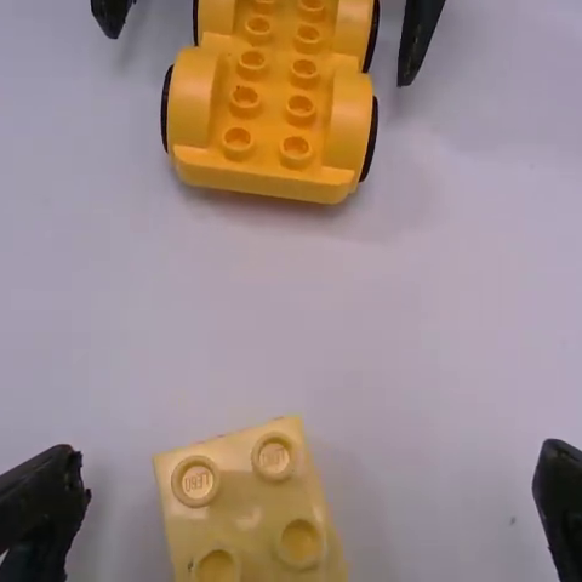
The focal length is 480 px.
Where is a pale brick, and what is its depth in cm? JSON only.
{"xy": [244, 490], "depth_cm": 9.6}
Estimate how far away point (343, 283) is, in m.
0.141
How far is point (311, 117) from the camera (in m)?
0.133
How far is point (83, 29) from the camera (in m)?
0.174
